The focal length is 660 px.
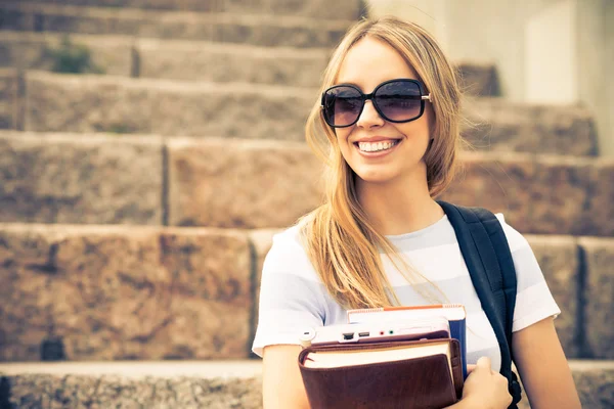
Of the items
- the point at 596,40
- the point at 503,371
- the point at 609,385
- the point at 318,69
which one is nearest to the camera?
the point at 503,371

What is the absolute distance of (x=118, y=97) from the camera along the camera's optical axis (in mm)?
3420

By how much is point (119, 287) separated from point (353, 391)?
1533 millimetres

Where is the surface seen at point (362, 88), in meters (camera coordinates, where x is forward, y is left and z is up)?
(1.47, -0.13, 0.26)

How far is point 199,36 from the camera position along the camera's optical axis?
16.1ft

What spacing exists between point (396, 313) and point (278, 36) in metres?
3.99

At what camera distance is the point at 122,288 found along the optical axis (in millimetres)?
2428

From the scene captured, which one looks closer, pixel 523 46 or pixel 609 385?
pixel 609 385

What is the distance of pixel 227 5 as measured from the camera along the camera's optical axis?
5.65 metres

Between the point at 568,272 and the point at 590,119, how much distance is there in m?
1.44

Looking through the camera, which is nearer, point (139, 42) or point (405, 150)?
point (405, 150)

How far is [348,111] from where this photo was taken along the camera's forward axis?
4.82ft

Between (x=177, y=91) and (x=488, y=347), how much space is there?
253 cm

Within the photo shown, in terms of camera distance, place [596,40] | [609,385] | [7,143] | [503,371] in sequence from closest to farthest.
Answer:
[503,371] < [609,385] < [7,143] < [596,40]

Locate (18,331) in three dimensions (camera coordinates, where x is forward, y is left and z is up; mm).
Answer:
(2365, 1039, -459)

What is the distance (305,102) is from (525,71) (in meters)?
1.68

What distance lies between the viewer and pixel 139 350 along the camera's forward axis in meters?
2.43

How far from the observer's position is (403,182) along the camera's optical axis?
160 cm

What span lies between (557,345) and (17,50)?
11.7ft

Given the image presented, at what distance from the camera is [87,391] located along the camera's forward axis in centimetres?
206

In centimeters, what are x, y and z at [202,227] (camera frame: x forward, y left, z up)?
(290, 46, -10)

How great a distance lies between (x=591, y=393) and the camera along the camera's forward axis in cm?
226

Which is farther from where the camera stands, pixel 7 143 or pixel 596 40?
pixel 596 40
